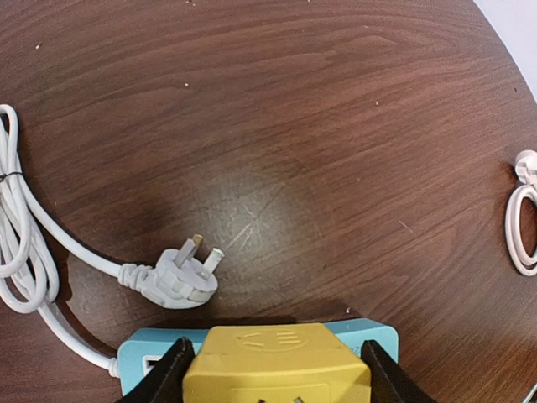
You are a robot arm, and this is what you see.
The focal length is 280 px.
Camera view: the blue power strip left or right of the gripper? Left
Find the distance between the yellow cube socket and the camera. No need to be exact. 81 mm
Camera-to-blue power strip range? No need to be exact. 123 mm
